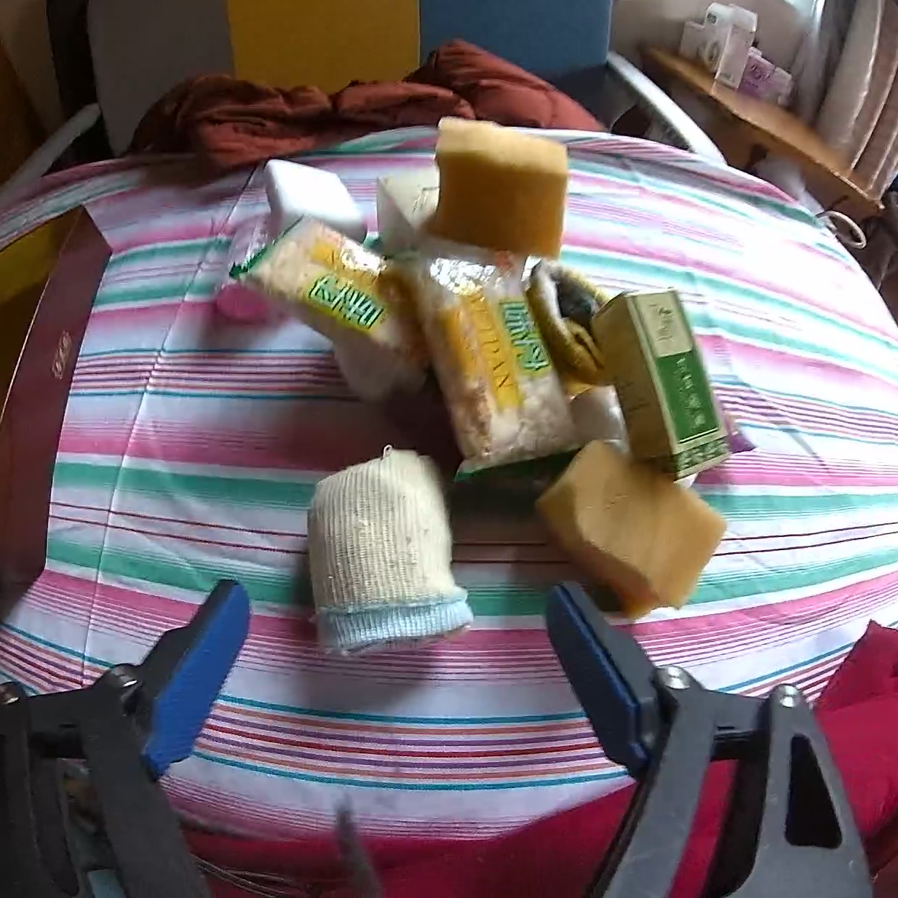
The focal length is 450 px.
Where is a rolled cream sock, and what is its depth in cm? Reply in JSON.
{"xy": [380, 551], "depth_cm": 15.1}
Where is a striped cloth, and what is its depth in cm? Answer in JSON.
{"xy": [203, 504], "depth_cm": 20.4}
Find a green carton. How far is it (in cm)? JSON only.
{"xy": [664, 382], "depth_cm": 13.9}
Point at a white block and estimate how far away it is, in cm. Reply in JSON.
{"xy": [307, 193], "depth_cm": 24.5}
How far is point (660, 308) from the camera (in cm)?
14.1
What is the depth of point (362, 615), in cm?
14.7
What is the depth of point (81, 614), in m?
0.18
